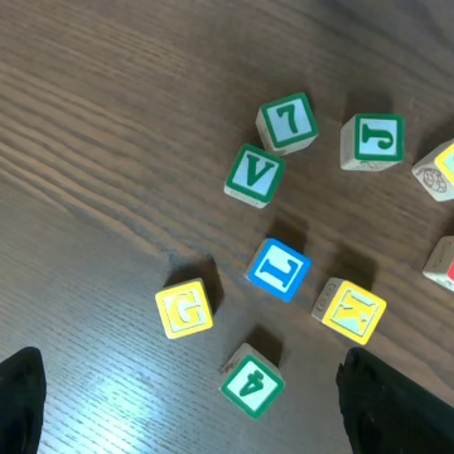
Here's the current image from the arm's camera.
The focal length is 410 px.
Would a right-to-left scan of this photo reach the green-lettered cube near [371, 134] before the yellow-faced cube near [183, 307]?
yes
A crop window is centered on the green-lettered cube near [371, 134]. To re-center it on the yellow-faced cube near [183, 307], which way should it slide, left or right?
left
